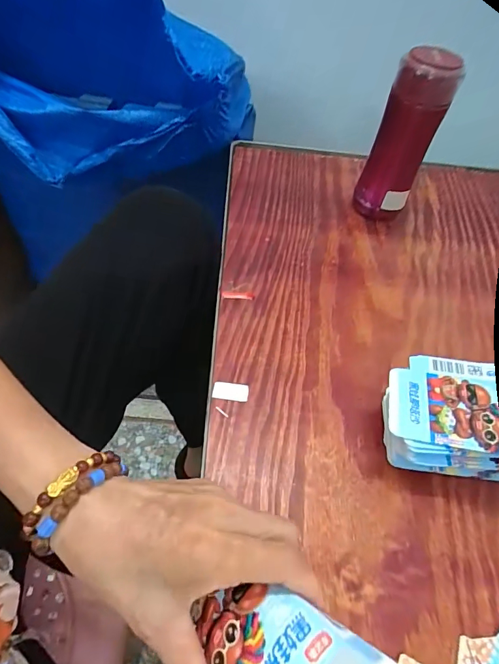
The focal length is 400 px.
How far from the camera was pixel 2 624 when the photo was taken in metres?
0.26

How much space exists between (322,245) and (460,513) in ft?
1.05

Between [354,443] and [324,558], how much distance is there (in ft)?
0.31

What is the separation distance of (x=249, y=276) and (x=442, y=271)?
0.802 feet

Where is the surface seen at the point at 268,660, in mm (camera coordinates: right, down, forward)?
(9, 157, 192)

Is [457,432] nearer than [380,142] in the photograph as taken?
Yes

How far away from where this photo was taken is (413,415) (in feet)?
1.02

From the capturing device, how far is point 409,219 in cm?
55.3

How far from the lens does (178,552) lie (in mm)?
201

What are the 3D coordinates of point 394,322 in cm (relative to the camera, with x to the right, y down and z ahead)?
(15.9, -1.0, 43.9)

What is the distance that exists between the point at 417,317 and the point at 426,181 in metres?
0.29

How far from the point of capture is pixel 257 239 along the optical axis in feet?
1.66

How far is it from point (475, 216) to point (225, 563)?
566 mm

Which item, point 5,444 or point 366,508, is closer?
point 5,444

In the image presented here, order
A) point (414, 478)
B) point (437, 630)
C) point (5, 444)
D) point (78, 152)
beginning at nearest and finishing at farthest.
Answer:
1. point (5, 444)
2. point (437, 630)
3. point (414, 478)
4. point (78, 152)

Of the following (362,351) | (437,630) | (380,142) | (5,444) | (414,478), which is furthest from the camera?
(380,142)

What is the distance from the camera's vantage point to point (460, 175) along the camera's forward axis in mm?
635

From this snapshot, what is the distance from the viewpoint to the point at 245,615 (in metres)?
0.21

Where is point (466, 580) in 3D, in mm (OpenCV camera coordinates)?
(159, 182, 294)

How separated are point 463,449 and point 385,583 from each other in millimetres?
112

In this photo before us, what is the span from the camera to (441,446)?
0.29 meters

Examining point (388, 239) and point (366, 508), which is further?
point (388, 239)

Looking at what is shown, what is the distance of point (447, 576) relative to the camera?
0.964ft
